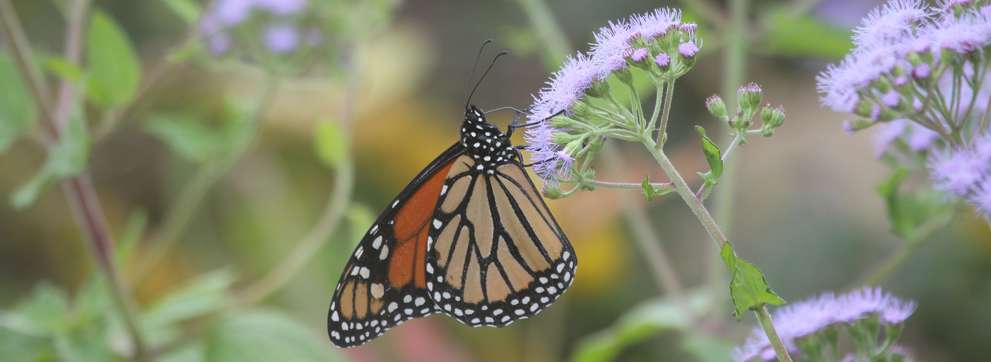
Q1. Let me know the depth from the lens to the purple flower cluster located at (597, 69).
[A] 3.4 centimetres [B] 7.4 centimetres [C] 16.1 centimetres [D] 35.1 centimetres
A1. [C] 16.1 centimetres

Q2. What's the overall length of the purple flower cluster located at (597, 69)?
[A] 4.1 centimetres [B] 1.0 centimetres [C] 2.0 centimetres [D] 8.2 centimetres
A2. [A] 4.1 centimetres

